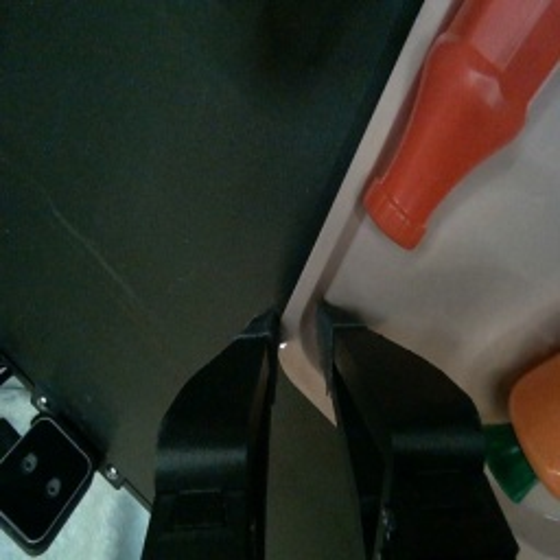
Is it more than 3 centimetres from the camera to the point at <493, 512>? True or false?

true

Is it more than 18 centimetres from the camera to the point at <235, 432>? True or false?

false

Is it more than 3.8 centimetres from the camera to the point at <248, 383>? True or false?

true

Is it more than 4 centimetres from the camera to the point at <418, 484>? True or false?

true

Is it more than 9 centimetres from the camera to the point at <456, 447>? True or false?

false

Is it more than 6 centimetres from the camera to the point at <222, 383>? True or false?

true

